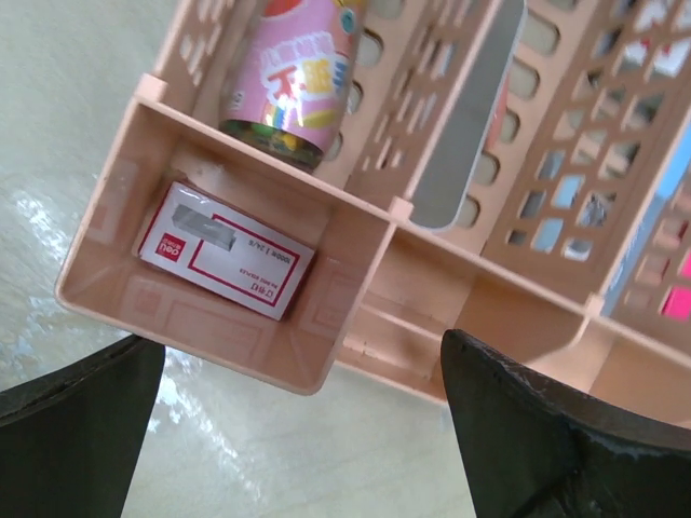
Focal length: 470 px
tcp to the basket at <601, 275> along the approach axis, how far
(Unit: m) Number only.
0.028
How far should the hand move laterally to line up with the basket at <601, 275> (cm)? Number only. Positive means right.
+10.9
